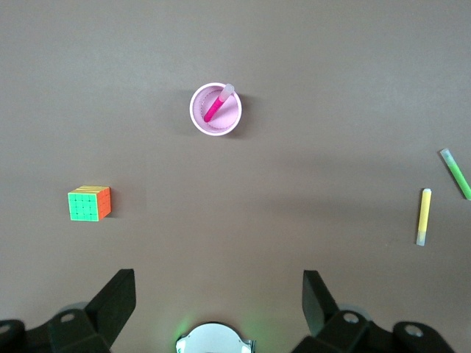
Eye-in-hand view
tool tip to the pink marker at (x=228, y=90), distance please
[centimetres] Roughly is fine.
38 centimetres.
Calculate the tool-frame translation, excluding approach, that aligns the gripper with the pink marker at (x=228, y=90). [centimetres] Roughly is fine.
Left by 1 centimetre, up by 18 centimetres.
